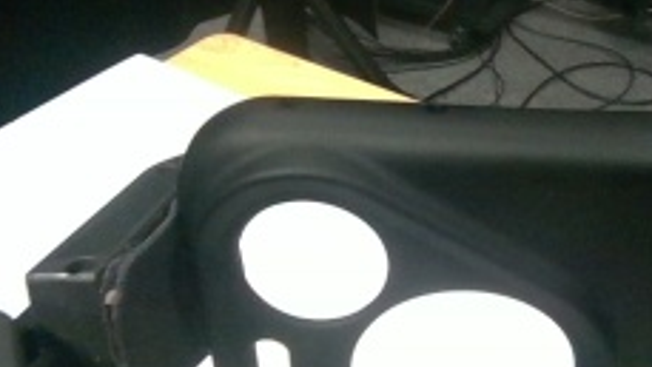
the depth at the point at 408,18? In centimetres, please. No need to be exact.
~165 cm.
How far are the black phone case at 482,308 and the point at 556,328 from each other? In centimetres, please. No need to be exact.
~1 cm.
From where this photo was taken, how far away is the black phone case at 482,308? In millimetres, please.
~76 mm.
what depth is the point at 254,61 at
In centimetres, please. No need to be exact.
~61 cm.
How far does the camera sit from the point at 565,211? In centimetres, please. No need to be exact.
~7 cm.
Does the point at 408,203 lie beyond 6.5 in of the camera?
No.
